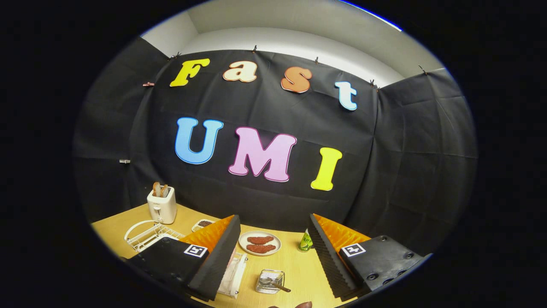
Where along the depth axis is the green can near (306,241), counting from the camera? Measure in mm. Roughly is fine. Around 492 millimeters.
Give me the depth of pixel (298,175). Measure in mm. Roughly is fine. Around 766 millimeters.
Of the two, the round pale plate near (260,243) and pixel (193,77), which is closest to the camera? The round pale plate near (260,243).
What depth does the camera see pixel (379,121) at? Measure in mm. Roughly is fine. Around 803 millimeters.
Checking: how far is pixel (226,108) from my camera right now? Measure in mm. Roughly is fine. Around 718 millimeters.
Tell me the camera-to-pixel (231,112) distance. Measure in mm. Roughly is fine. Around 722 millimeters.
